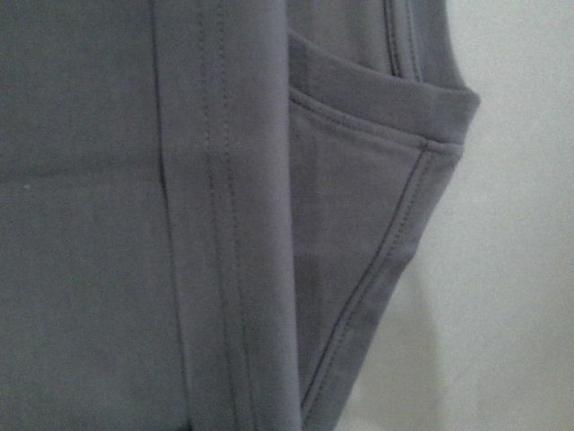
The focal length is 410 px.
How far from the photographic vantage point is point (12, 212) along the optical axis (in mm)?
123

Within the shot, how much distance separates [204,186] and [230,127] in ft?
0.066

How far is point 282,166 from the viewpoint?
0.132 m

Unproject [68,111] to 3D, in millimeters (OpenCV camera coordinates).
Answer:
(-66, -31, 124)

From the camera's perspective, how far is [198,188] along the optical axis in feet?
0.427

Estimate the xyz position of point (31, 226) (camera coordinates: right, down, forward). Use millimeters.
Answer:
(-77, 4, 124)

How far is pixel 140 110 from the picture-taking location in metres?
0.128

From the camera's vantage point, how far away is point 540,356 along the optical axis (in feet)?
0.515

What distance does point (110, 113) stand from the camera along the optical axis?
0.126 meters

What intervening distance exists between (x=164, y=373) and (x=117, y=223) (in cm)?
5.0

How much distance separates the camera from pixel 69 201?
12.6cm

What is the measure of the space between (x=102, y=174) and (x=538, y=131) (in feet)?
0.506

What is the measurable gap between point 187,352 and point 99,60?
95 millimetres

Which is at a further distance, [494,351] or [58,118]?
[494,351]

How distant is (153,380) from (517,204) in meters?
0.141

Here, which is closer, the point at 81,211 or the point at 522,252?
the point at 81,211

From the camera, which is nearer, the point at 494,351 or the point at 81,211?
the point at 81,211

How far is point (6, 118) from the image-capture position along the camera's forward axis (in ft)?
0.398

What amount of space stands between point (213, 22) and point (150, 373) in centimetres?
11.1

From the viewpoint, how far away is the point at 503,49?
152 millimetres

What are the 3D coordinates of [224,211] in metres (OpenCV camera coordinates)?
(-0.020, -0.001, 0.130)
